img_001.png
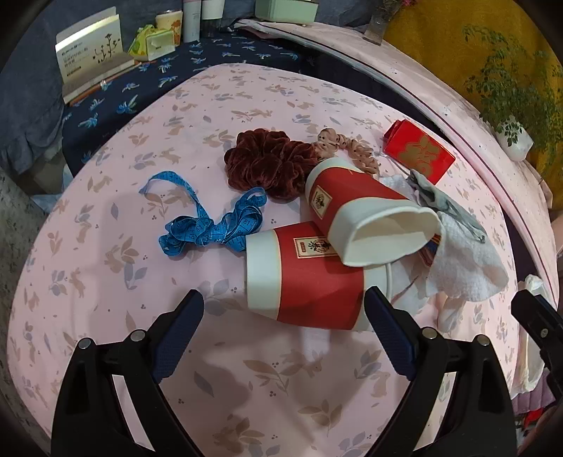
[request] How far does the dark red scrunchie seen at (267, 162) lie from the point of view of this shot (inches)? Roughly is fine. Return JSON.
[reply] {"value_in": 7}
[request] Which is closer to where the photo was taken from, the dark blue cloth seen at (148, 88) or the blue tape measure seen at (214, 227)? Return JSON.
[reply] {"value": "blue tape measure"}
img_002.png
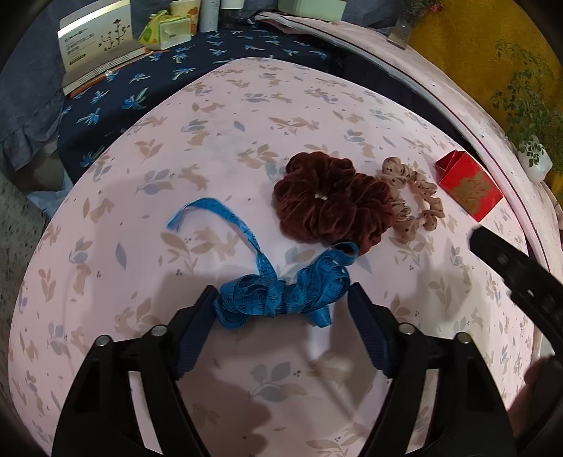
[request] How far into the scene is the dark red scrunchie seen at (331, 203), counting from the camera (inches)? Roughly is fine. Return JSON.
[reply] {"value_in": 5}
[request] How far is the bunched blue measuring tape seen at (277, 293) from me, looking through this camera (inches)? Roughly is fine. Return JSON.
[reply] {"value_in": 4}
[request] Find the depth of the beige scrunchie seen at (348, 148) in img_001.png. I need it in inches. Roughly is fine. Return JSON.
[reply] {"value_in": 9}
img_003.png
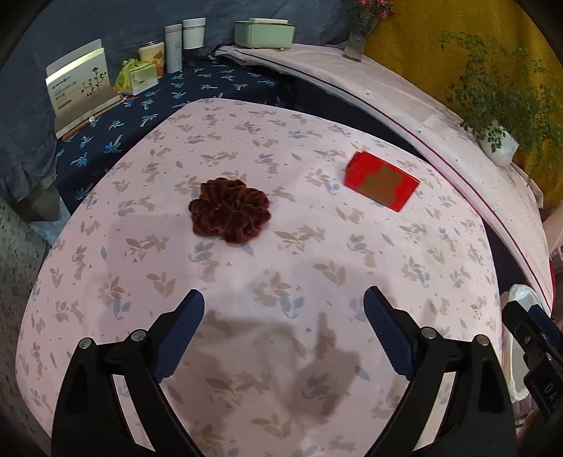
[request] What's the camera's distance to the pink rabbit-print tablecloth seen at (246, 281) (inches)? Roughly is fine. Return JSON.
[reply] {"value_in": 8}
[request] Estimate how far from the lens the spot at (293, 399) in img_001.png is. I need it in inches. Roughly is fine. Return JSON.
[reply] {"value_in": 4}
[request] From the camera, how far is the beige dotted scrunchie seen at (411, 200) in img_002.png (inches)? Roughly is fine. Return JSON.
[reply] {"value_in": 7}
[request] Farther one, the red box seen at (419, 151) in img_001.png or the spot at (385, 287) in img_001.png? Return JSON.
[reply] {"value": "red box seen at (419, 151) in img_001.png"}
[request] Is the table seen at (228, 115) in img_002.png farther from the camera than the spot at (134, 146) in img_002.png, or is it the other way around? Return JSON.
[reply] {"value": "table seen at (228, 115) in img_002.png"}
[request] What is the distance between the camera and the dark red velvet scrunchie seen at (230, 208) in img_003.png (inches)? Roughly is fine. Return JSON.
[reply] {"value_in": 8}
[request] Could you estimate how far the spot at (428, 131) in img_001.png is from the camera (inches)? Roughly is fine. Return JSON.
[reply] {"value_in": 13}
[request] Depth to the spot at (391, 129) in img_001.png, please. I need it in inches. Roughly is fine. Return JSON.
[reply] {"value_in": 9}
